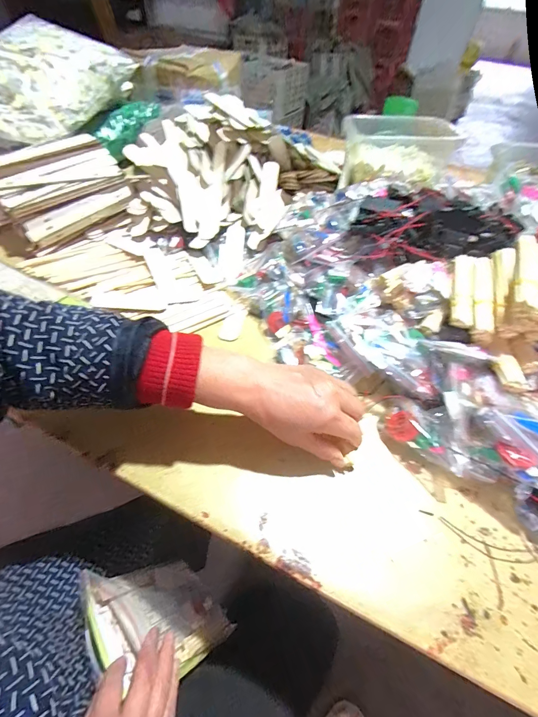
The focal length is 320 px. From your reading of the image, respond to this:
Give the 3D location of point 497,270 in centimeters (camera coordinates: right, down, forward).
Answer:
(25.7, -9.9, 36.0)

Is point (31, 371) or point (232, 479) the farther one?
point (232, 479)

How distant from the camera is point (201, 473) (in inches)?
13.04

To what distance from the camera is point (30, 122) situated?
1.962ft

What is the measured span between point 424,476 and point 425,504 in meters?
0.03

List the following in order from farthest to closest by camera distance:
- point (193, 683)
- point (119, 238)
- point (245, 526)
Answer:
point (119, 238), point (193, 683), point (245, 526)

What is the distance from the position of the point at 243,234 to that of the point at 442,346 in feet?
1.26

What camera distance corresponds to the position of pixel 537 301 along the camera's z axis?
317 millimetres

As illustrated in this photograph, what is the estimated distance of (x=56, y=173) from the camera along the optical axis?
1.774 feet

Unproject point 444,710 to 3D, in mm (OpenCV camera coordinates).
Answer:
(407, 816, 742)

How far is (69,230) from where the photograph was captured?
547mm

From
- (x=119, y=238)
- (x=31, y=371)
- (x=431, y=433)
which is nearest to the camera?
(x=31, y=371)

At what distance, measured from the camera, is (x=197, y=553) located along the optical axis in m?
0.63

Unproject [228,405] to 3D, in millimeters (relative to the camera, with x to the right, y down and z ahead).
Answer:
(-38, 44, 300)

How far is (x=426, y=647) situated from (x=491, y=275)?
1.200 ft

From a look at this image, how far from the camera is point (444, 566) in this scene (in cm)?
29.3

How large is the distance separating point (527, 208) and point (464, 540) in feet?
1.73

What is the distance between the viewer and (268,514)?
310 mm

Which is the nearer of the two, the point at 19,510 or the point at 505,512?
the point at 505,512

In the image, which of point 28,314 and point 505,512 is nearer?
point 28,314

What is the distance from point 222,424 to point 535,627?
33.0 centimetres

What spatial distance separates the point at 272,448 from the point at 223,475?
59 mm

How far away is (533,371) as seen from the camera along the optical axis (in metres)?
0.34
